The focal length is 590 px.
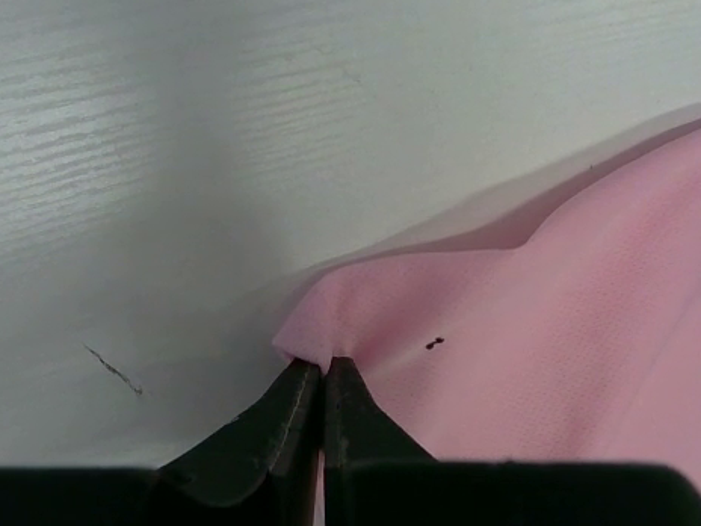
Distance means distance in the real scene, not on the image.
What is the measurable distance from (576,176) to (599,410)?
0.068 metres

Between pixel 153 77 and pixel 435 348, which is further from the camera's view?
pixel 435 348

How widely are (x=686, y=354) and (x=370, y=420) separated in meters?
0.126

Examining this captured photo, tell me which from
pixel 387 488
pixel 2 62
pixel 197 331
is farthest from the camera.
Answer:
pixel 197 331

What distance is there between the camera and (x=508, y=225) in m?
0.154

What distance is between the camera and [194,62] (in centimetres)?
12.6

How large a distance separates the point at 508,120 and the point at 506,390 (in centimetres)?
7.1

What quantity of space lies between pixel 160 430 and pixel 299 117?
0.082 m

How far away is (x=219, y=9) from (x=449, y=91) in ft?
0.178

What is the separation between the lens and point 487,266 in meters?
0.148

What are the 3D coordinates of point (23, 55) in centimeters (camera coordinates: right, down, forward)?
(-6.5, -4.1, 11.8)

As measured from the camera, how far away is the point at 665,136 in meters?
0.159

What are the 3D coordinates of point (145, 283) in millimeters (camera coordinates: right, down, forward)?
(-47, 5, 134)

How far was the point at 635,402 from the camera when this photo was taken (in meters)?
0.174

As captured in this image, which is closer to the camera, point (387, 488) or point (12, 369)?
point (387, 488)

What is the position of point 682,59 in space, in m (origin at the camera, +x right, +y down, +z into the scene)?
(0.086, -0.052, 0.155)

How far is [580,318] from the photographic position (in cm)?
15.9

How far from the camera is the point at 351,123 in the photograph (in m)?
0.137

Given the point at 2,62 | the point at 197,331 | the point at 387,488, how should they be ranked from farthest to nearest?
the point at 197,331 > the point at 2,62 > the point at 387,488

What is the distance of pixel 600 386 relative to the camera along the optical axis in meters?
0.167

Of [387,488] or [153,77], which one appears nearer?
[387,488]

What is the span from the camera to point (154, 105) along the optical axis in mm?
126

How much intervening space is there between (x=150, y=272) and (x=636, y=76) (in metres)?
0.130
